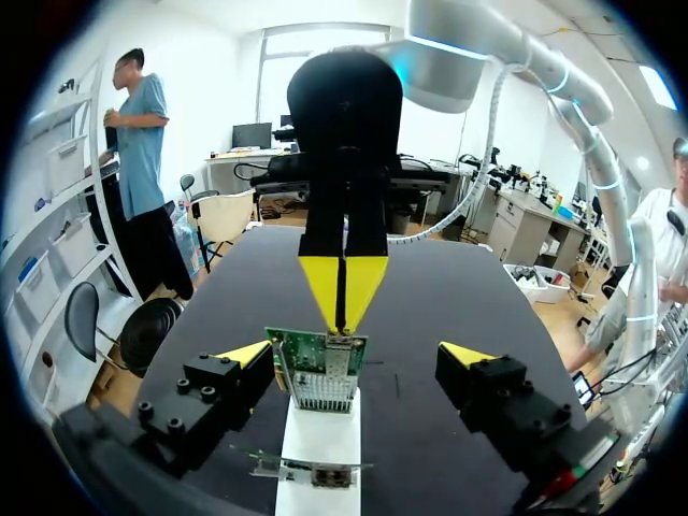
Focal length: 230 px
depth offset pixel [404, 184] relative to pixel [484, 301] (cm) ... -25.2
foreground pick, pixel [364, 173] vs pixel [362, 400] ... pixel [364, 173]
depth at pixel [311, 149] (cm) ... 13.4
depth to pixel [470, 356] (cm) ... 9.0
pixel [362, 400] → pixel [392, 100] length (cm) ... 28.4
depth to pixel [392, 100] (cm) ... 10.4
